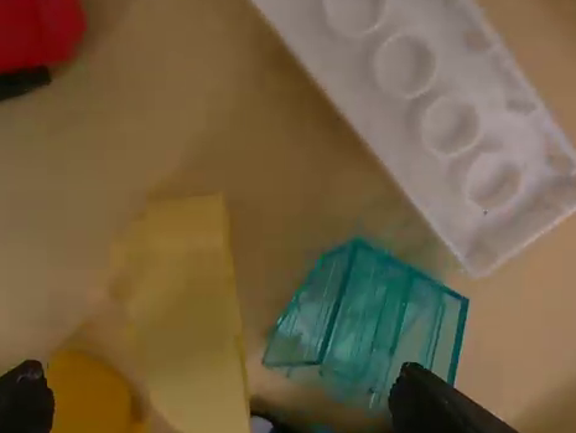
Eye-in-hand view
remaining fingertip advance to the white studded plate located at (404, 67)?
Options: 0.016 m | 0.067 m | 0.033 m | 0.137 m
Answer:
0.033 m
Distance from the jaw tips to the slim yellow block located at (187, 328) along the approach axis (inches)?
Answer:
0.2 in
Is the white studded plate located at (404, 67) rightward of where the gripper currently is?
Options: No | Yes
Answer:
Yes
